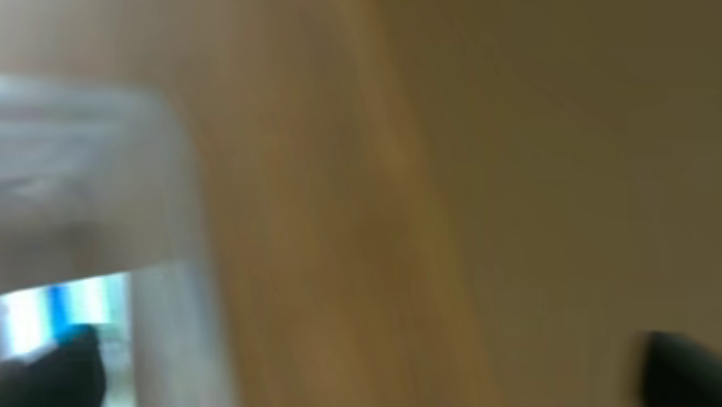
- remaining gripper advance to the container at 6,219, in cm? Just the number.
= 18.0
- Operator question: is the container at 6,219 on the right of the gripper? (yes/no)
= No.
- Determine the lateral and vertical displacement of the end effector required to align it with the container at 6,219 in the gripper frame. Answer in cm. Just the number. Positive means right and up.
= (-19.5, -9.0)
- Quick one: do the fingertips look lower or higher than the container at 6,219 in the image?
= Lower.
